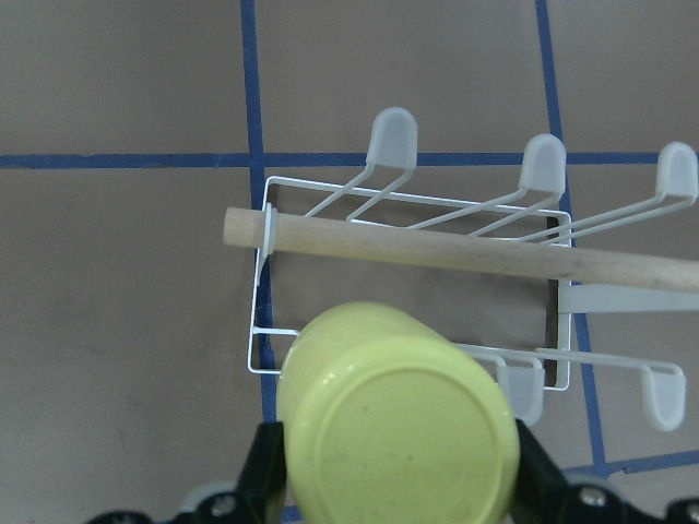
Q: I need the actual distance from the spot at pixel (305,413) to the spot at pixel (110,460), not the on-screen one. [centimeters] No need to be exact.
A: It comes to 25 centimeters.
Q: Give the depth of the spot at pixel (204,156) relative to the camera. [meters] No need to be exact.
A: Around 0.35 meters.
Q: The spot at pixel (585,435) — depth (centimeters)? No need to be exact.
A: 38 centimeters from the camera.
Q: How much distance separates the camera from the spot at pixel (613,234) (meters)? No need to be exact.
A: 0.40 meters.
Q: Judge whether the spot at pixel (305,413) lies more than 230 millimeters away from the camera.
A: nope
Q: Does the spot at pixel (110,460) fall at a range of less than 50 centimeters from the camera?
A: yep
